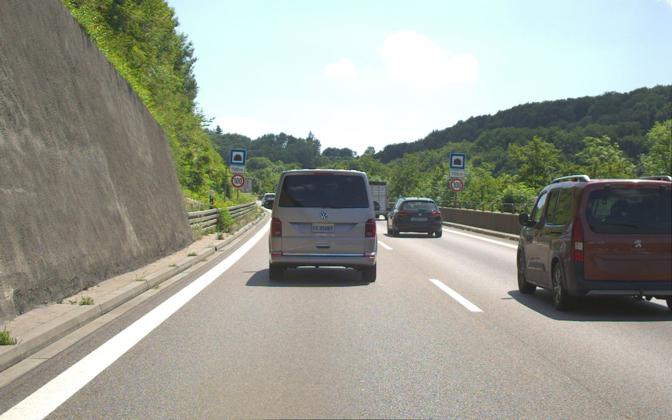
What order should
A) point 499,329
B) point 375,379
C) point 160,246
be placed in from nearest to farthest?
point 375,379 → point 499,329 → point 160,246

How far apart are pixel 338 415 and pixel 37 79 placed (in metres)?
9.81

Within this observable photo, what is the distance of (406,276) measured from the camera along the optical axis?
2199 centimetres

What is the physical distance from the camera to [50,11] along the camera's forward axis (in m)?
18.5

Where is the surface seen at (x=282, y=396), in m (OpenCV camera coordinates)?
(-0.38, 1.42, 8.97)

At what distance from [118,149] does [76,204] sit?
486 cm

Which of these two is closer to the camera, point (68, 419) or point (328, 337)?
point (68, 419)

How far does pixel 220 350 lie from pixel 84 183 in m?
7.32

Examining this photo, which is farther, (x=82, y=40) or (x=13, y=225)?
(x=82, y=40)

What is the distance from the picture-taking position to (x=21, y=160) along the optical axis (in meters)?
14.6

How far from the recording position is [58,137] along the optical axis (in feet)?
55.6

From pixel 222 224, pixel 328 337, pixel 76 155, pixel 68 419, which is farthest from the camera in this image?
pixel 222 224

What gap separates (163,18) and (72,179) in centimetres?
5605

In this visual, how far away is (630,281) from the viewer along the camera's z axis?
14856 mm

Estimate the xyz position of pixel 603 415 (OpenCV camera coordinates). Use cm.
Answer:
(189, 146, 842)

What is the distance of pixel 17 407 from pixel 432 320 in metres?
7.01

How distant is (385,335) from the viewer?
42.1ft

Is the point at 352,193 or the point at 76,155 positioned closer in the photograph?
the point at 76,155

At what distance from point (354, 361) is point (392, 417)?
2.75 metres

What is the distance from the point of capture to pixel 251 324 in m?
13.6

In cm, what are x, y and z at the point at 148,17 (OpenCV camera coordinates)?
(-1101, -1108, 7114)

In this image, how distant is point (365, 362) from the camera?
35.2 ft

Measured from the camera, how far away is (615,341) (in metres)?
12.8
